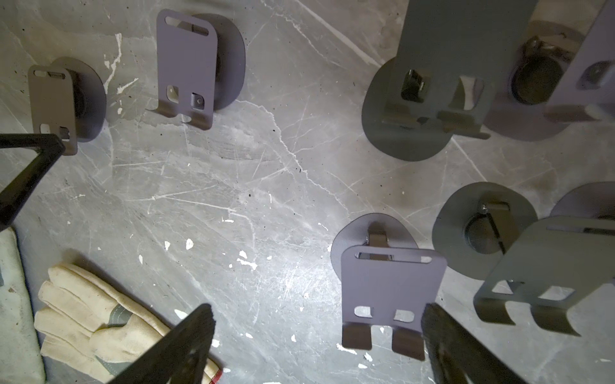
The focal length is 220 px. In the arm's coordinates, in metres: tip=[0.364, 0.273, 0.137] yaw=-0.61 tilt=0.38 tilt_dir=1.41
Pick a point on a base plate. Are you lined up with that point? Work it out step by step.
Base plate: pixel (411, 144)
Going straight down, the gripper lands at: (336, 229)
Gap right in the image ≈ 0.066 m
Gap up in the image ≈ 0.078 m
Image right, in the arm's axes = (cos(yaw), sin(yaw)) = (cos(-0.61), sin(-0.61)) = (0.820, -0.573)
Image up, in the arm's axes = (-sin(yaw), cos(yaw)) = (0.573, 0.820)
Move = gap right * image right + gap up * image up = 0.066 * (0.820, -0.573) + 0.078 * (0.573, 0.820) = (0.099, 0.026) m
New position = tip + move = (0.364, 0.273) + (0.099, 0.026) = (0.463, 0.299) m
Distance to move = sqrt(0.099^2 + 0.026^2) = 0.102 m
Lined up (within 0.02 m)? 0.102 >= 0.02, so no
